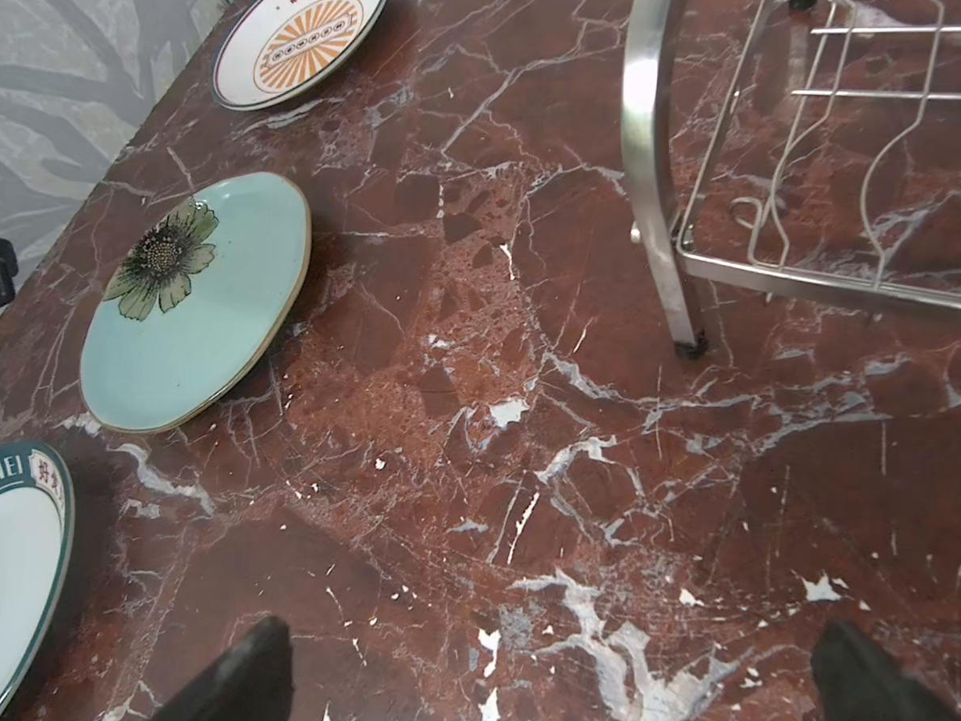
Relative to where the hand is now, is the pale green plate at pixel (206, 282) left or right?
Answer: left
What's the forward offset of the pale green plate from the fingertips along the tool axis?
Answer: 32 centimeters
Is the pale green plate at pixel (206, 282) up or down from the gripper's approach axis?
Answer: down
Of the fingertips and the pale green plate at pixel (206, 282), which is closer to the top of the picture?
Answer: the pale green plate at pixel (206, 282)
